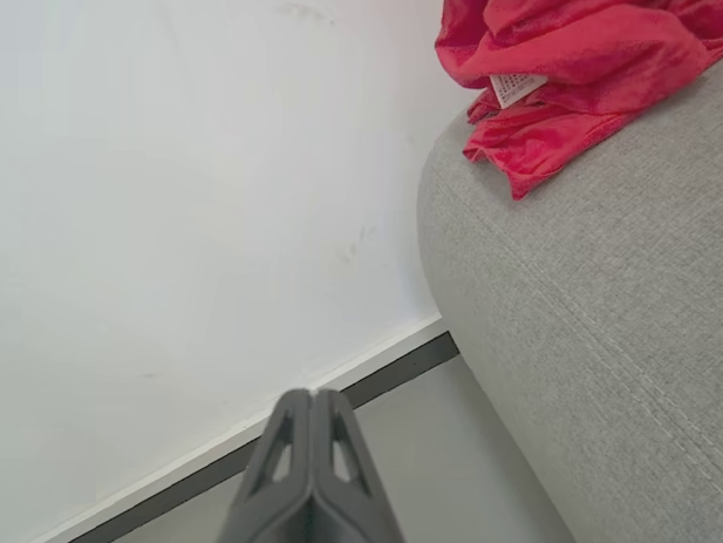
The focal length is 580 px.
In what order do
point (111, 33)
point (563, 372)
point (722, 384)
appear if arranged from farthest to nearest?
point (111, 33) > point (563, 372) > point (722, 384)

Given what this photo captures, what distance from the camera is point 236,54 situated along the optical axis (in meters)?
0.54

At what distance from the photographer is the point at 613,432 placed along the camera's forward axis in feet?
0.76

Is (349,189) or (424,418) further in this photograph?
(424,418)

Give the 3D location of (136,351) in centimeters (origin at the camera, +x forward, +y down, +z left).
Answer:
(65.0, 9.1, 26.3)

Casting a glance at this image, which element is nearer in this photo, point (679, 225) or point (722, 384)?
point (722, 384)

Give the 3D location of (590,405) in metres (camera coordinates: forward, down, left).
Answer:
(0.246, 0.057, -0.098)

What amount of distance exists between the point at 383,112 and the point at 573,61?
0.996ft

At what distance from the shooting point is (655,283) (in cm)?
23.9

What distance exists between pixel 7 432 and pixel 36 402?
6.3 cm

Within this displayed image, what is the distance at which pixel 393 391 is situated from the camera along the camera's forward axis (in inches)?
29.69

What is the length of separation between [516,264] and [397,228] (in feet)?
1.12

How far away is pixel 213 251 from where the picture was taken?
0.62 meters

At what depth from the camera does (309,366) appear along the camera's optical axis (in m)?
0.72

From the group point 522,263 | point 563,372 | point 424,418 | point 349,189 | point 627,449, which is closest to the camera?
point 627,449

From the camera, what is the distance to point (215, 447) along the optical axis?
2.394 ft

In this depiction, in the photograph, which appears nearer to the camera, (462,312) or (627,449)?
(627,449)

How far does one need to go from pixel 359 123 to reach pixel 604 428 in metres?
0.43

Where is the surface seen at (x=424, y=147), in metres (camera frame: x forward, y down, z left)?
(0.620, -0.125, -0.063)

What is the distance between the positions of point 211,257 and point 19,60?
0.795ft

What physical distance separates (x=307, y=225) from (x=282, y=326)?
129 millimetres

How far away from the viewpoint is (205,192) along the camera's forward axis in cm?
58.8

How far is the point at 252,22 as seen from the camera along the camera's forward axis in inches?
20.99
